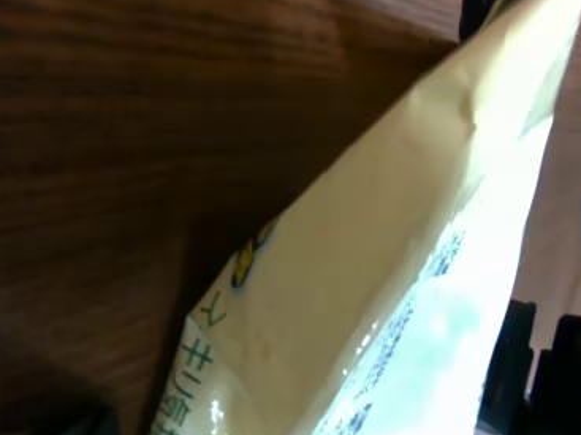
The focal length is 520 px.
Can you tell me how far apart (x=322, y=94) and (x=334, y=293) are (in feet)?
0.20

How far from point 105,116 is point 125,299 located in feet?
0.11

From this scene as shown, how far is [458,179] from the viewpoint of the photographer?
63 millimetres

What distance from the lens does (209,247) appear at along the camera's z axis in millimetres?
109

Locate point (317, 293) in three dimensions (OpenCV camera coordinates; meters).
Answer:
(0.004, 0.012, 0.079)

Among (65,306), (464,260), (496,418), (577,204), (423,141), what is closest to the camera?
(423,141)

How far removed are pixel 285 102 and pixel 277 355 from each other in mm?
55

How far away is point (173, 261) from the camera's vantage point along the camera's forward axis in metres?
0.10

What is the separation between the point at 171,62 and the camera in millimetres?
89

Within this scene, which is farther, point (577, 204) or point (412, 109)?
point (577, 204)

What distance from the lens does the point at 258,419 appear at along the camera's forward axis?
88 mm

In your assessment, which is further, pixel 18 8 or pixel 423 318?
pixel 423 318

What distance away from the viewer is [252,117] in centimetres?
10.7

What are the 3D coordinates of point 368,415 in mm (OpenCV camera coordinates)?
(19, 48, 122)

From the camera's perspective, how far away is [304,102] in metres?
0.12

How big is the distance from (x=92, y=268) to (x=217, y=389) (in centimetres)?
3.1

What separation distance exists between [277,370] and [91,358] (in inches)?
1.38

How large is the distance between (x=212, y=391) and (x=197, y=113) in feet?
0.17

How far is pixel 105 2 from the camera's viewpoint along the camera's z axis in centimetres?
7.8

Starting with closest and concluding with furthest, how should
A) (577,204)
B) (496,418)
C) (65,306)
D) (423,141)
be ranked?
(423,141), (65,306), (496,418), (577,204)

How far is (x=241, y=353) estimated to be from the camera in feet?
0.30

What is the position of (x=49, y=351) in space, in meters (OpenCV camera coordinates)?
(-0.039, 0.022, 0.088)

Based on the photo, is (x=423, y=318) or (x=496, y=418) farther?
(x=496, y=418)
